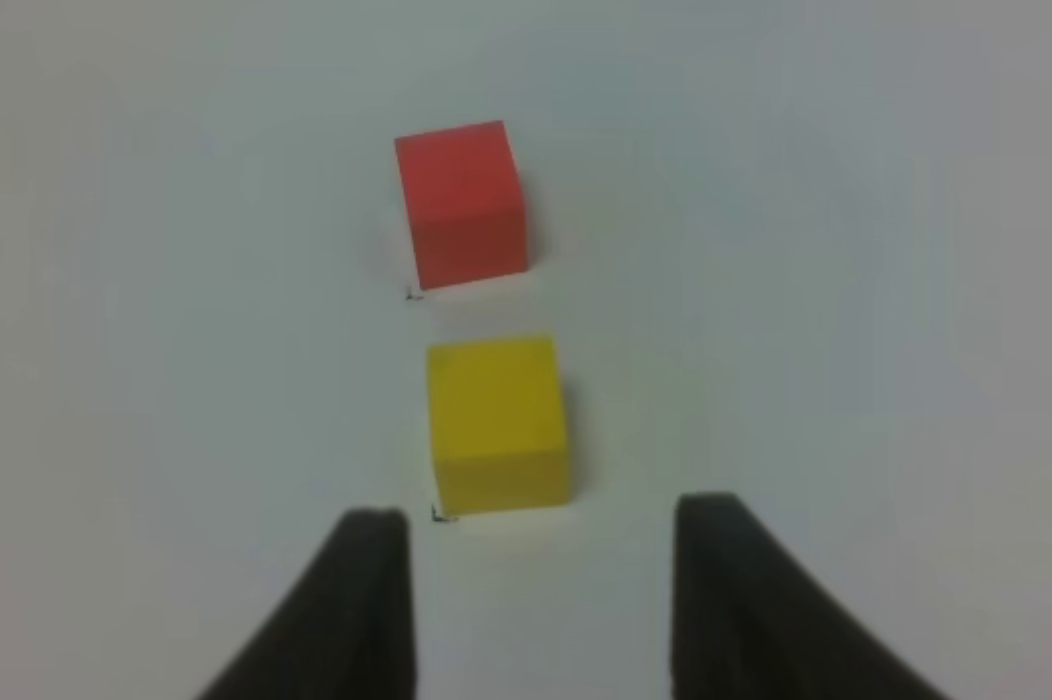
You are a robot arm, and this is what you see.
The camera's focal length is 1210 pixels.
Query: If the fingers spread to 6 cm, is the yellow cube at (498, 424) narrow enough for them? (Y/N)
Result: Y
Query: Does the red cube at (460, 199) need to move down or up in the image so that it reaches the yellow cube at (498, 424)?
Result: down
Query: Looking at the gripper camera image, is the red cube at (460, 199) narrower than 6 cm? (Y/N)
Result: Y
